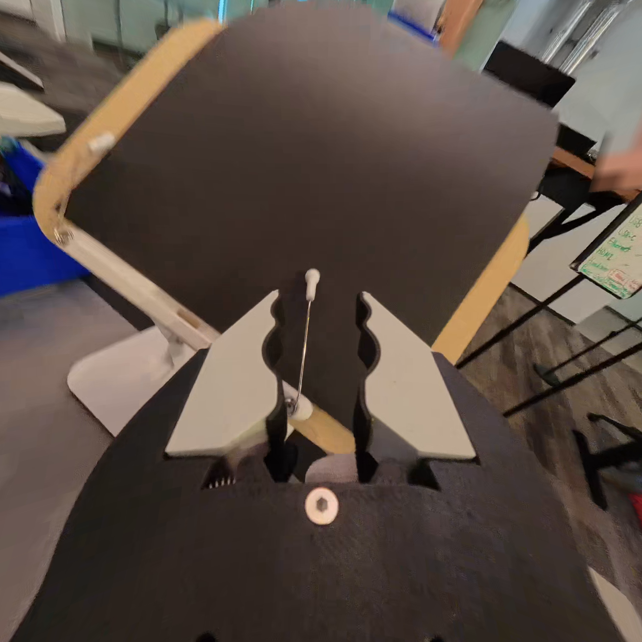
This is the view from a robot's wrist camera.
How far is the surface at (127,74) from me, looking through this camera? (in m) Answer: 3.412 metres
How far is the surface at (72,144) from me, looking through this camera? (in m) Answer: 0.213 metres
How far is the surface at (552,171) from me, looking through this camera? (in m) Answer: 1.056 metres
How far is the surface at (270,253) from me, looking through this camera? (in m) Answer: 0.202 metres
